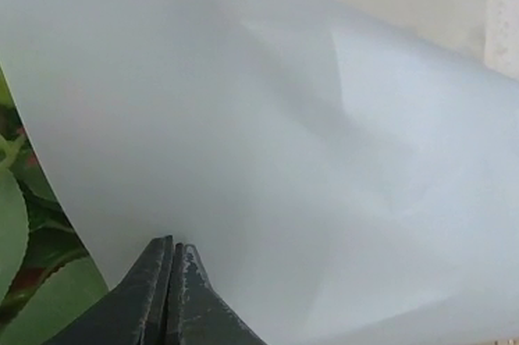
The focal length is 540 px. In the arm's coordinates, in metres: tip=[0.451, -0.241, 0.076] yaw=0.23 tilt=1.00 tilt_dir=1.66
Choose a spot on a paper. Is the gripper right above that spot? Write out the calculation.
Paper: at (379, 195)
Where the gripper would land: (173, 255)
Error right in the picture ≈ 0.063 m
Error up in the picture ≈ 0.017 m
Picture right, in the arm's axes = (cos(yaw), sin(yaw)) = (cos(0.23), sin(0.23)) = (0.974, 0.228)
Picture up, in the arm's axes = (-sin(yaw), cos(yaw)) = (-0.228, 0.974)
Move = error right · picture right + error up · picture up = 0.063 · (0.974, 0.228) + 0.017 · (-0.228, 0.974) = (0.057, 0.031) m
Goal = tip + move = (0.451, -0.241) + (0.057, 0.031) = (0.508, -0.210) m
Length of the move = √(0.057² + 0.031²) = 0.065 m
Lined up (within 0.02 m)? 0.065 ≥ 0.02, so no
